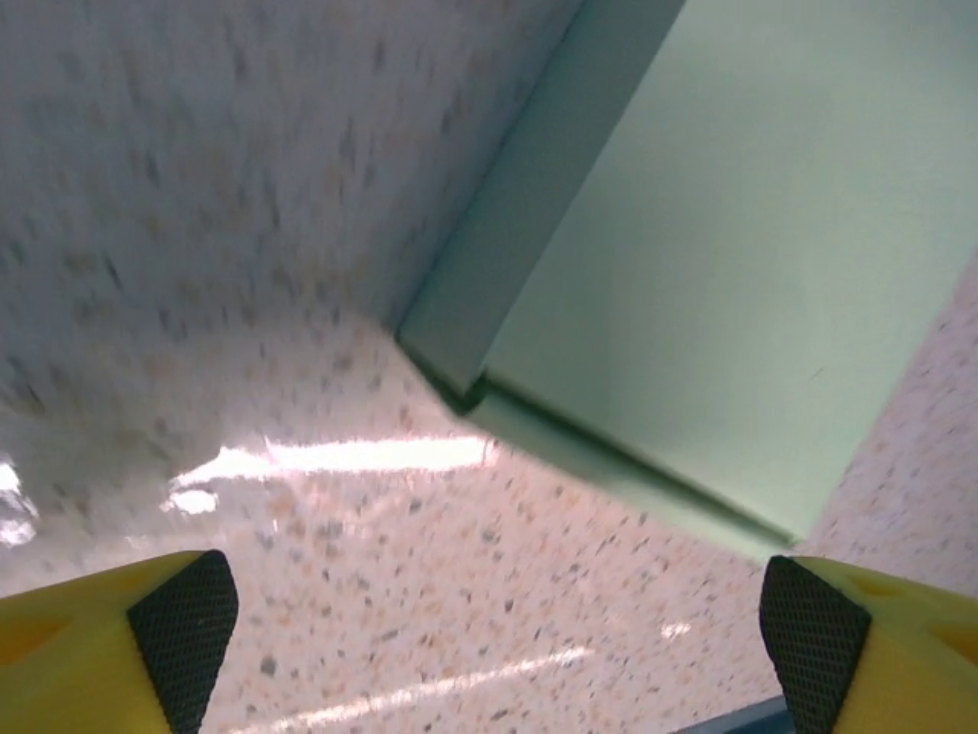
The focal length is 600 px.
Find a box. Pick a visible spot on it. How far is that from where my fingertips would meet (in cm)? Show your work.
Where the fingertips would meet: pixel (497, 584), depth ≈ 9.3 cm
Box: pixel (717, 277), depth ≈ 10.6 cm
Ahead = object depth - fingertip depth = 10.6 - 9.3 = 1.3 cm
Right of the fingertips ≈ 3.9 cm
Down from the fingertips ≈ -5.0 cm
Distance = √(ahead² + right² + down²) = √(1.3² + 3.9² + (-5.0)²) = 6.5 cm
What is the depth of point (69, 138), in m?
0.092
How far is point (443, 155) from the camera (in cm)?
11.9
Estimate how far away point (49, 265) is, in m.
0.096
